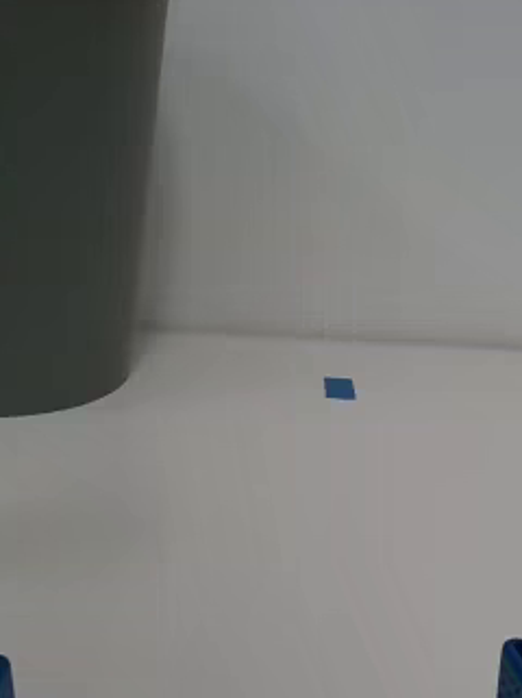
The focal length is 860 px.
1. Which one is more distant from the lens: the surface at (475, 457) or the surface at (153, 592)?
The surface at (475, 457).
2. Which one is more distant from the lens: the surface at (375, 190) or the surface at (48, 644)?
The surface at (375, 190).
3. Which one is more distant from the lens: the surface at (175, 144) or the surface at (25, 179)?
The surface at (175, 144).
4. For the log: distance between the surface at (48, 644) and the surface at (153, 592) in meters?
About 0.048 m.
